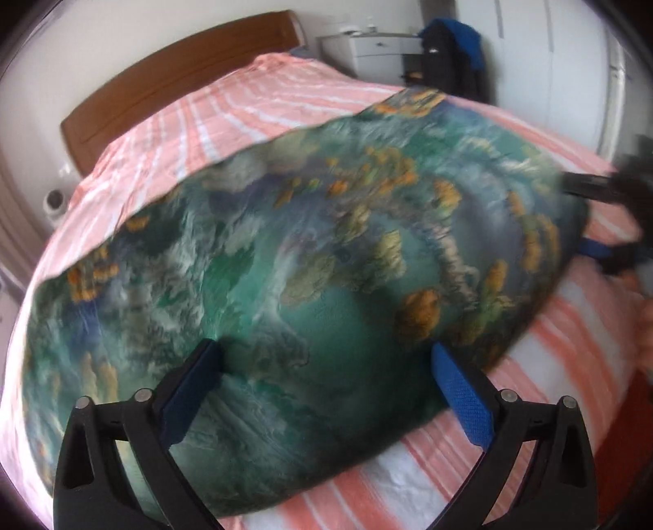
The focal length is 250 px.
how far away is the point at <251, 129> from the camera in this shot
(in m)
0.573 meters
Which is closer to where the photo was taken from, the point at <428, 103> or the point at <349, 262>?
the point at <349, 262>
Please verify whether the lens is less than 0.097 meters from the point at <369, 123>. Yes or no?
no
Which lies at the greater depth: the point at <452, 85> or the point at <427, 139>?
the point at <452, 85>
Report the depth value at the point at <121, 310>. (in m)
0.120 meters
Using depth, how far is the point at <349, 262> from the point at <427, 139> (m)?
0.143 meters
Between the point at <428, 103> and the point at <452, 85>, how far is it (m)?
1.603 meters
